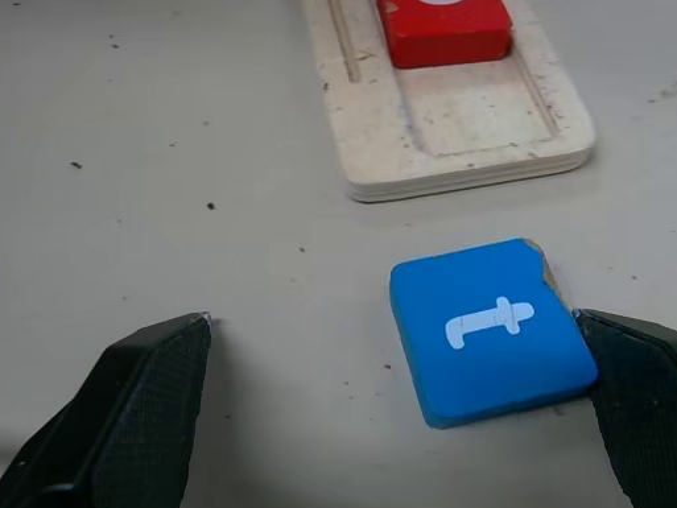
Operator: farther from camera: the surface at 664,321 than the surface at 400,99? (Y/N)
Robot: N.
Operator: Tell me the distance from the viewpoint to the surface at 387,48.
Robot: From the lens, the surface at 387,48 is about 13.6 centimetres away.
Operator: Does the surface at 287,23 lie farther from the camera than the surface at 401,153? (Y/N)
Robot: Y.
